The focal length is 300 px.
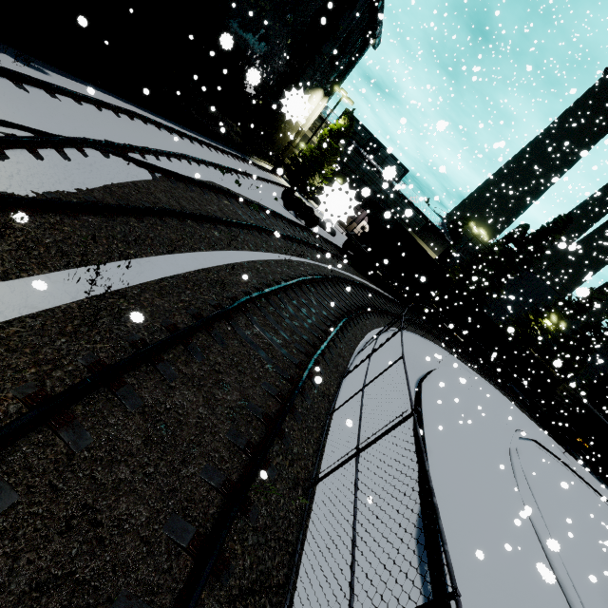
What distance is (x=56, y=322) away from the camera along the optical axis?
3.74 metres

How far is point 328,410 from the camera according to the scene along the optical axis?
6.55 metres

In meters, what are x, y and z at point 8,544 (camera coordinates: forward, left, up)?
(2.21, 2.15, -1.75)

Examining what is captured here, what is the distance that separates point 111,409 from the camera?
3367 mm

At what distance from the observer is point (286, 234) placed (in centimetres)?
1398

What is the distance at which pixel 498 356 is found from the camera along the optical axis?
3803 cm

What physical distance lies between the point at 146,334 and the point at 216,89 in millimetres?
18752

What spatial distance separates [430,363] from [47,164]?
61.4 feet

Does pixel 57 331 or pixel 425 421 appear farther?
pixel 425 421

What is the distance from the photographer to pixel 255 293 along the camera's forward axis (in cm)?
737

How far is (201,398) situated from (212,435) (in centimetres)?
56

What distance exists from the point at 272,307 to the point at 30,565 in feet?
20.4

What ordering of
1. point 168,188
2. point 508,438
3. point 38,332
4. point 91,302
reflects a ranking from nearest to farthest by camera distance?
point 38,332, point 91,302, point 168,188, point 508,438

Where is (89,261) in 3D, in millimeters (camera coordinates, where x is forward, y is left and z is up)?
(4859, 3424, 676)

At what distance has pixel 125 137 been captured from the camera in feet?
30.0

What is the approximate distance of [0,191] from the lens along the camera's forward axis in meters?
4.45

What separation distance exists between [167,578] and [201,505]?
0.67 meters

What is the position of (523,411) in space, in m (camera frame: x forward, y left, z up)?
(32.47, -23.49, -11.52)

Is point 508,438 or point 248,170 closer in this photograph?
point 508,438

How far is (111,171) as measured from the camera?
7.15 m

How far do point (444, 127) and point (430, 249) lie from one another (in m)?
35.3

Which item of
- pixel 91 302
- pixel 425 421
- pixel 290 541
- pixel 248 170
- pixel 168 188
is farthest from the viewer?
pixel 248 170

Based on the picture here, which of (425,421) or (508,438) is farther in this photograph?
(508,438)
